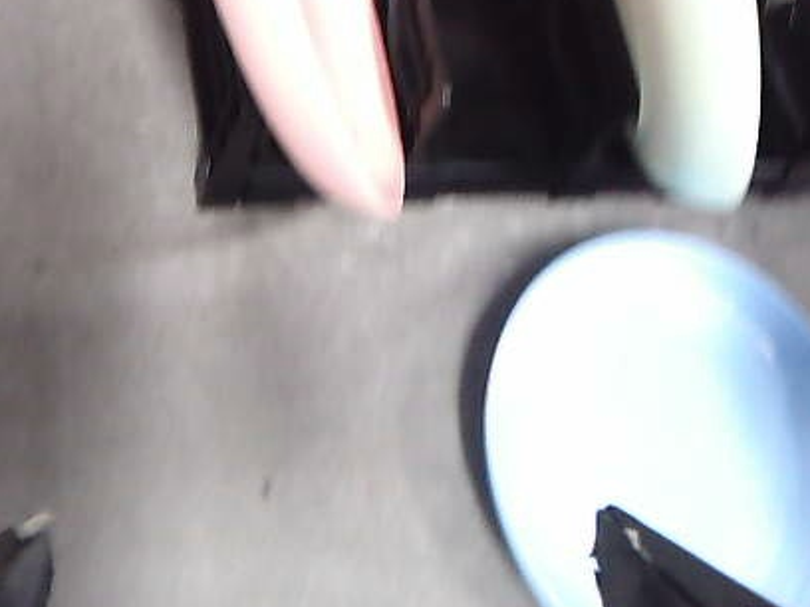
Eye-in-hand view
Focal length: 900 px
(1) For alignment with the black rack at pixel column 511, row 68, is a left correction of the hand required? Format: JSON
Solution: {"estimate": false}
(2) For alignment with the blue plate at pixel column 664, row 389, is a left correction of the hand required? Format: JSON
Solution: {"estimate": false}
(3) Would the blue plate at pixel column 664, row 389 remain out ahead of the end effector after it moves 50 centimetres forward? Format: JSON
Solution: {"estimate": false}
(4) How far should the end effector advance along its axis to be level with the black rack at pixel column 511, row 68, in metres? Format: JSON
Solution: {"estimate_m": 0.350}
